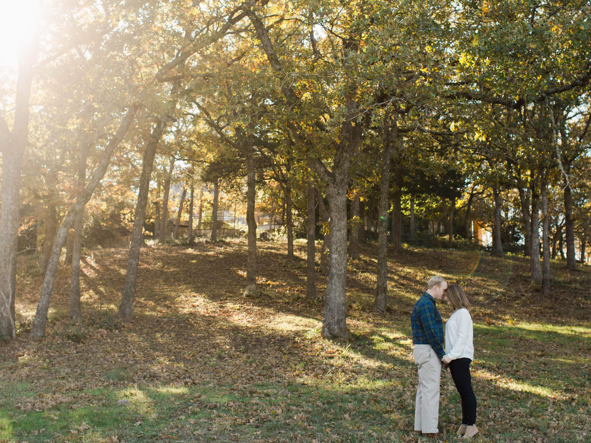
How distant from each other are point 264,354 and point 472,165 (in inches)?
496

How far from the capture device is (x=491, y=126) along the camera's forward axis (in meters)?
15.3

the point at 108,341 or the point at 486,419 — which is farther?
the point at 108,341

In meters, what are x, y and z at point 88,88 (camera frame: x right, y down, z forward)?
(-6.47, -4.16, 14.87)

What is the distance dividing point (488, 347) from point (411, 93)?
666 centimetres

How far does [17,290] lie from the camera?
22.5 metres

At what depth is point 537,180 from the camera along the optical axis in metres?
22.4

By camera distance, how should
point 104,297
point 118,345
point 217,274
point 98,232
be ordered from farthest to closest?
point 98,232, point 217,274, point 104,297, point 118,345

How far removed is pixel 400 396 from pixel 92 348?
860 centimetres

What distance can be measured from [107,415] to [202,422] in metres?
1.45

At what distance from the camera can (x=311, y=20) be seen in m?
12.6

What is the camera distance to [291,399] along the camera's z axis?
26.6 ft

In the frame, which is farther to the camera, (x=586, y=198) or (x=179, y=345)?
(x=586, y=198)

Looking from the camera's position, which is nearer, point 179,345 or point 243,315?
point 179,345

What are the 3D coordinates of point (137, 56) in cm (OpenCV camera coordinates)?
(-511, -531, 1538)

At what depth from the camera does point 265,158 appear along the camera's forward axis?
82.0 feet

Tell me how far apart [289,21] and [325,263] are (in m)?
13.2

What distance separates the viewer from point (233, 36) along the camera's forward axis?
1883 centimetres

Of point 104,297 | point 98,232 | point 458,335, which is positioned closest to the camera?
point 458,335

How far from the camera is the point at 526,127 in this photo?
19033 mm

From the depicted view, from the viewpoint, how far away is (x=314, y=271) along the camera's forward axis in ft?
68.9

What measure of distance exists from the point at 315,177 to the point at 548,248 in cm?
1174

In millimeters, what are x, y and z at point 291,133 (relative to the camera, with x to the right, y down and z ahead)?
(-115, -2471, 13542)
